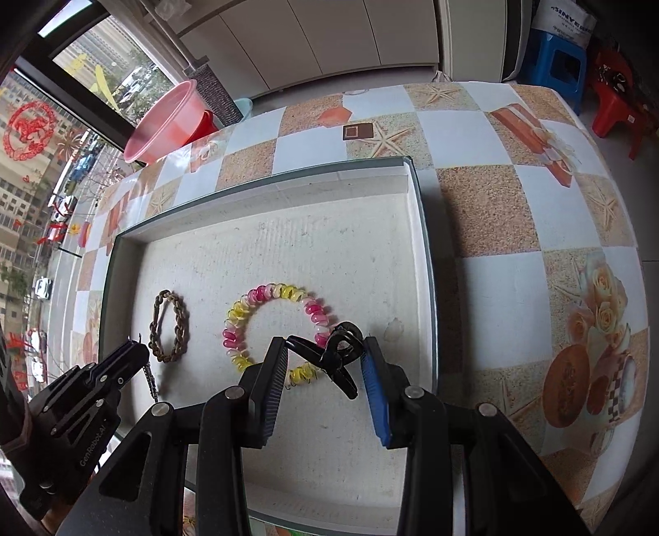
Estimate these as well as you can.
[INFO] more distant of the spot at pixel (x=300, y=81) / the spot at pixel (x=216, y=284): spot at pixel (x=300, y=81)
[INFO] farther from lens, the spot at pixel (x=485, y=111) or the spot at pixel (x=345, y=463): spot at pixel (x=485, y=111)
[INFO] larger camera distance the spot at pixel (x=150, y=424) or the spot at pixel (x=314, y=243): spot at pixel (x=314, y=243)
